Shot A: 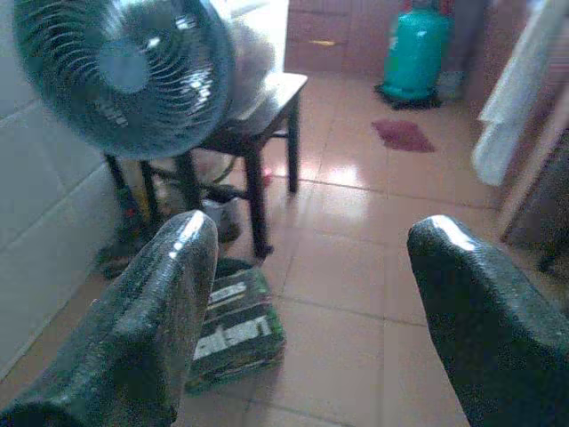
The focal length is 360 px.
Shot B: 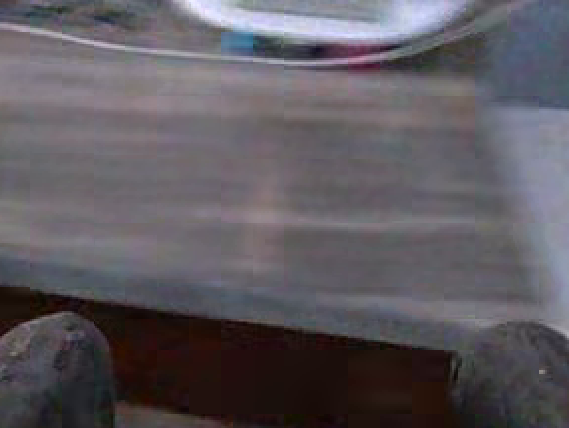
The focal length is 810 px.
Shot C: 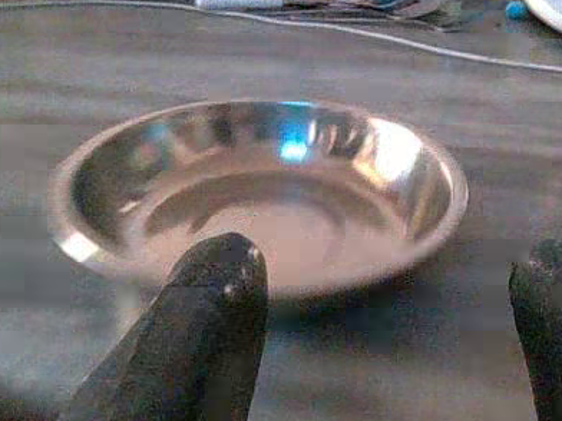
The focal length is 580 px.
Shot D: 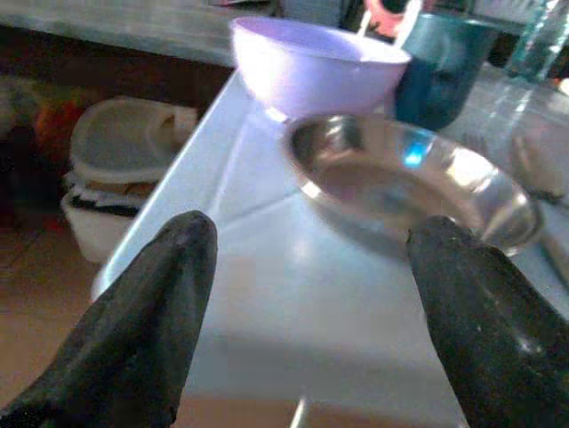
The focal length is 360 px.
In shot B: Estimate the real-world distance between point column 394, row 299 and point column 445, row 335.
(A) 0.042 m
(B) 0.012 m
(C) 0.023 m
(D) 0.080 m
C

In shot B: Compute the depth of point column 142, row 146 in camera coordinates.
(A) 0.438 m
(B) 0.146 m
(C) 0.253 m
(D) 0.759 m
A

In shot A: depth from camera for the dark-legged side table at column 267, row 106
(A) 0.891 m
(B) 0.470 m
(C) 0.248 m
A

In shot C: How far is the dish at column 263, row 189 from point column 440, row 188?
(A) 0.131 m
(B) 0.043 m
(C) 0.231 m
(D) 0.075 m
D

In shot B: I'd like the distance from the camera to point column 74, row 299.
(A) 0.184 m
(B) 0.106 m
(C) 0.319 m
C

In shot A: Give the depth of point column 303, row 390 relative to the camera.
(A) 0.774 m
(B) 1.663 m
A

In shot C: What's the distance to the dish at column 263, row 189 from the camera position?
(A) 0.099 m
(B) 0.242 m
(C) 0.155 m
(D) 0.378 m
B

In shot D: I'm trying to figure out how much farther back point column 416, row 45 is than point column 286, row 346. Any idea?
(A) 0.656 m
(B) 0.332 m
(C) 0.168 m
C

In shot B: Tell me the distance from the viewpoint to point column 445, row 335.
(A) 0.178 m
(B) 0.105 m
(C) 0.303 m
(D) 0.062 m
C

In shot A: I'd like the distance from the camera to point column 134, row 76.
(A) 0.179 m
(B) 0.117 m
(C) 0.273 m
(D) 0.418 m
D

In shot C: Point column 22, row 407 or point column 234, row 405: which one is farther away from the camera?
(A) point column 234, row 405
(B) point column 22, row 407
B

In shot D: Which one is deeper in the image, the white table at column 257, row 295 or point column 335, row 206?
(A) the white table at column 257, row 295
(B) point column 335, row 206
B

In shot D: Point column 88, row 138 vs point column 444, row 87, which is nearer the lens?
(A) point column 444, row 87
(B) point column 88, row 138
A

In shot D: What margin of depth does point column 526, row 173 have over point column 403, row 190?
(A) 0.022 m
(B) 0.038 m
B

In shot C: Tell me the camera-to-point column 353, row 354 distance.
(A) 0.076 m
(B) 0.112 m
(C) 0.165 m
C

